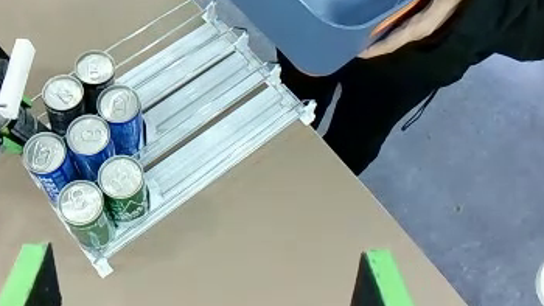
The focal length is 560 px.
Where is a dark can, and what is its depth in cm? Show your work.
Pixel: (123, 177)
Endpoints: (105, 195), (143, 182)
Size in pixels = sqrt((143 - 105)**2 + (195 - 182)**2) = 40 px
Actual size ~ 4.5 cm
Distance = focal length * actual size / size in pixels = 560 * 4.5 / 40 = 63.0 cm
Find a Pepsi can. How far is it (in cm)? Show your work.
Pixel: (89, 137)
Endpoints: (70, 154), (110, 141)
Size in pixels = sqrt((110 - 70)**2 + (154 - 141)**2) = 42 px
Actual size ~ 4.9 cm
Distance = focal length * actual size / size in pixels = 560 * 4.9 / 42 = 65.3 cm
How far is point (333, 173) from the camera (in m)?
0.773
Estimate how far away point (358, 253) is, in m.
0.721
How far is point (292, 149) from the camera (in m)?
0.790
